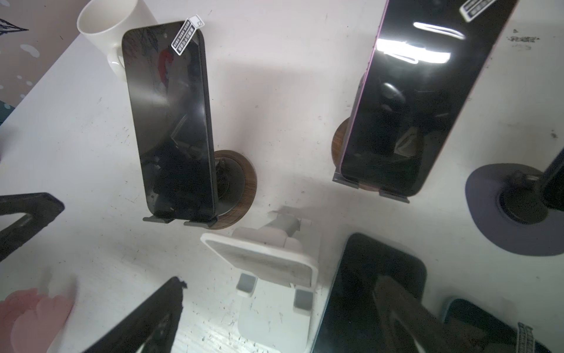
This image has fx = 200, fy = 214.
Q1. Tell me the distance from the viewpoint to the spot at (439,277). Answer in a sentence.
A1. Its depth is about 179 mm.

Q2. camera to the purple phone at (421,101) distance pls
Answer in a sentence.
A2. I'd estimate 148 mm.

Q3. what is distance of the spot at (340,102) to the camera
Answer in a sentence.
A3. Its depth is about 260 mm.

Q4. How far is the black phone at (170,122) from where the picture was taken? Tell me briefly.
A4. 162 mm or so.

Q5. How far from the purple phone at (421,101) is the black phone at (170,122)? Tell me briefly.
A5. Around 196 mm, point to point.

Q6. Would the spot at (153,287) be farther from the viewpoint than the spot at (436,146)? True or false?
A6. true

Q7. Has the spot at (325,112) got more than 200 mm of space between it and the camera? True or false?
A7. true

